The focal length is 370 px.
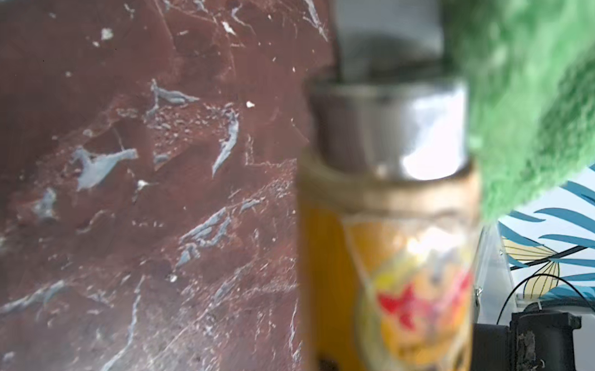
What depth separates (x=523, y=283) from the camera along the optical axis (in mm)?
687

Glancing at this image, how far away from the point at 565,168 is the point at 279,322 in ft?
0.660

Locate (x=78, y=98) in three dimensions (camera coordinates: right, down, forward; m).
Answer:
(-0.082, -0.032, 0.167)

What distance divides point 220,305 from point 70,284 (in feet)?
0.220

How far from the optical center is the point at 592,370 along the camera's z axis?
0.963 feet

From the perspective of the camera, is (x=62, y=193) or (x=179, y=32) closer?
(x=62, y=193)

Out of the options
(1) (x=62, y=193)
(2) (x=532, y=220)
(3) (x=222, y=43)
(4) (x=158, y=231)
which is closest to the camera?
(1) (x=62, y=193)

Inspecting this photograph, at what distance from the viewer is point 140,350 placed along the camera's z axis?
0.578 feet

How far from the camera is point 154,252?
0.184 meters

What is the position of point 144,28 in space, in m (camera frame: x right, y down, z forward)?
(-0.067, -0.067, 0.189)

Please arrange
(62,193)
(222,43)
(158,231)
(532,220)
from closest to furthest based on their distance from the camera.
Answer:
(62,193), (158,231), (222,43), (532,220)

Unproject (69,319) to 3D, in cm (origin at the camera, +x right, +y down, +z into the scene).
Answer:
(-8.0, 4.6, 16.0)

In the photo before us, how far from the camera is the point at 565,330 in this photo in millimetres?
319

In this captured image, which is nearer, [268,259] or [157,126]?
[157,126]

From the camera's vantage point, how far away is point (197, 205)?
0.201m

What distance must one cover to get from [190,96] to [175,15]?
0.122 ft

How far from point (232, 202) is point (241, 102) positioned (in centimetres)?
5.5

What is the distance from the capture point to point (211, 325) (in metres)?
0.201

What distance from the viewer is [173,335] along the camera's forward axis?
0.187 meters

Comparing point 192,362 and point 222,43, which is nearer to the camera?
point 192,362

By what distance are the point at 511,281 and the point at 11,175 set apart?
773mm

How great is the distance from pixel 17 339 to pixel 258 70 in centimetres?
16.0

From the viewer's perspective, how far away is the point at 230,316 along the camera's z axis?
20.9cm
